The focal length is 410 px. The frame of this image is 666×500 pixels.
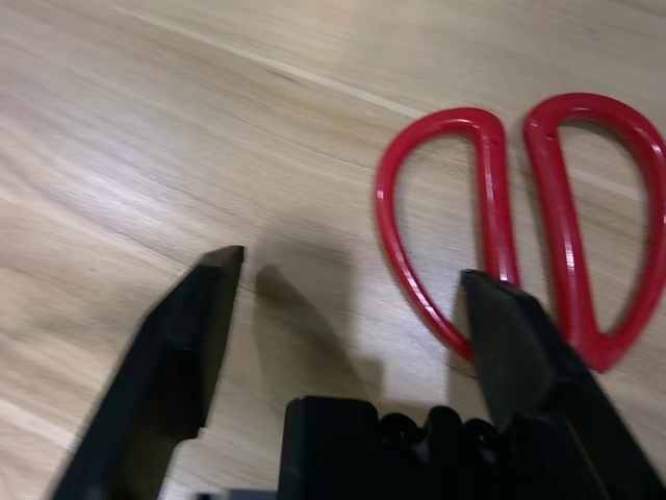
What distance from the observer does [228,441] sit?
0.404ft

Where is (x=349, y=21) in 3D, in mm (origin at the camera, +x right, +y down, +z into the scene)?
(6, -78, 138)

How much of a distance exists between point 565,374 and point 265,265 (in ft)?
0.287

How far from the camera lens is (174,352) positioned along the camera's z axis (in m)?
0.076

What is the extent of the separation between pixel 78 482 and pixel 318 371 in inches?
3.01

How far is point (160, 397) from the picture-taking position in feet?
0.238

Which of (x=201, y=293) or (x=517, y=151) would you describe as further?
(x=517, y=151)

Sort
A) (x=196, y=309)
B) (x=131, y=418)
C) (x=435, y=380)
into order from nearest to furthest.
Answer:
(x=131, y=418)
(x=196, y=309)
(x=435, y=380)

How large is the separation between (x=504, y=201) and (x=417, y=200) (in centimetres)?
2.6

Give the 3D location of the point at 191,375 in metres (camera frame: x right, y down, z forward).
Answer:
(-0.027, 0.024, 0.080)

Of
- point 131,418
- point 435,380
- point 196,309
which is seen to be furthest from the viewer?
point 435,380

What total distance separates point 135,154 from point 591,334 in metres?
0.150

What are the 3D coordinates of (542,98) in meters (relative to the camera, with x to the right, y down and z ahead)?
(0.065, -0.048, 0.126)

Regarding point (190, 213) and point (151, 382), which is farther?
point (190, 213)

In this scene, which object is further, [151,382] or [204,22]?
[204,22]

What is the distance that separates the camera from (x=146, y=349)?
0.075m

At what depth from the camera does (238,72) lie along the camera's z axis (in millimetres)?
140

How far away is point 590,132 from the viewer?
5.03 inches

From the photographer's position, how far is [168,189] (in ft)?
0.441

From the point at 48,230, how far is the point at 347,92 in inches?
4.31

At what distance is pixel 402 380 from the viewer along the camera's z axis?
12.2cm

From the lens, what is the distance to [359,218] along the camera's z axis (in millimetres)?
127

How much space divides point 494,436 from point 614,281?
80mm
